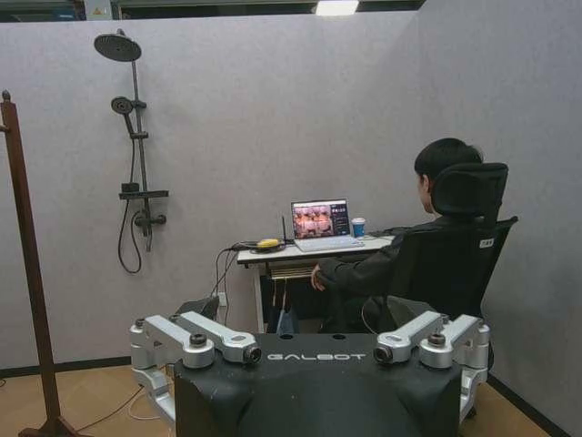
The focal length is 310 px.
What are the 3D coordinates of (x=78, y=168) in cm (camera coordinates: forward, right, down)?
(180.2, -122.6, -21.7)

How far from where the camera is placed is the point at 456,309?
0.99m

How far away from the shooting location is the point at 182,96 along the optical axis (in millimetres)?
1837

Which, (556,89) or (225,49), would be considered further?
(225,49)

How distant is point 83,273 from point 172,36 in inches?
58.17

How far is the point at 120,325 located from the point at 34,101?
1.38 m

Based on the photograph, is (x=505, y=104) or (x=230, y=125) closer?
(x=505, y=104)

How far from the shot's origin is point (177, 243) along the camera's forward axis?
188.3 cm

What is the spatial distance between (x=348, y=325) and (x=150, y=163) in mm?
1408

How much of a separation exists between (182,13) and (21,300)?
2982mm

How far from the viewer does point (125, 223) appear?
6.050 feet

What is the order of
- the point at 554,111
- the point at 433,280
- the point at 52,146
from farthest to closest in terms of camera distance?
the point at 52,146 → the point at 554,111 → the point at 433,280

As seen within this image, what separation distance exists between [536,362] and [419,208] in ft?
3.20

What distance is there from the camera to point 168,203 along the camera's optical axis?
73.44 inches

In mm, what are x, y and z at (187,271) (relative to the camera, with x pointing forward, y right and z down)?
(1899, -623, 393)

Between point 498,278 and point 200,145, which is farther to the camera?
point 200,145

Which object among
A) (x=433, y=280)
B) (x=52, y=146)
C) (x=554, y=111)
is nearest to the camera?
(x=433, y=280)

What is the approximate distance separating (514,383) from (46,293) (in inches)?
97.36

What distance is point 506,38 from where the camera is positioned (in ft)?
4.39

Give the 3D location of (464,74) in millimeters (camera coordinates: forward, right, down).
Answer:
(1605, 885, -677)

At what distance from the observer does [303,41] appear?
1891 millimetres

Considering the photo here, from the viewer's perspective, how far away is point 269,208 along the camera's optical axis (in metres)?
1.92

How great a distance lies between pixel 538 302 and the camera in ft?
4.11
